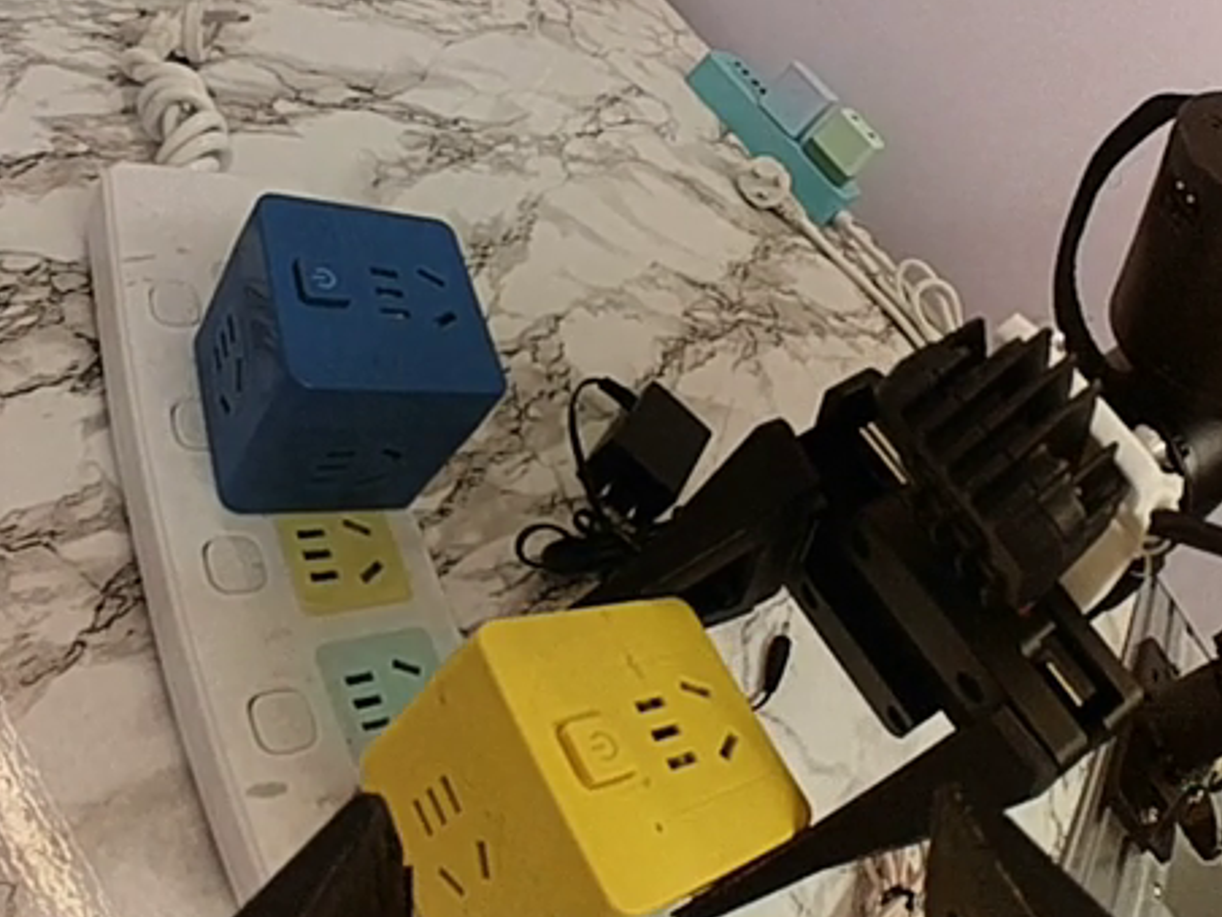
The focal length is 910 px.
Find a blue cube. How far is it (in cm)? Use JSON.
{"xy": [350, 366], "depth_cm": 19.7}
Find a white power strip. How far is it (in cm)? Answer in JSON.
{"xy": [301, 628], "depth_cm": 21.1}
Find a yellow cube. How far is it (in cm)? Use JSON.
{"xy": [582, 766], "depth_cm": 14.4}
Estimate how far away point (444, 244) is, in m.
0.238
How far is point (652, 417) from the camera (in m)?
0.361
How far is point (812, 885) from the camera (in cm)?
28.9
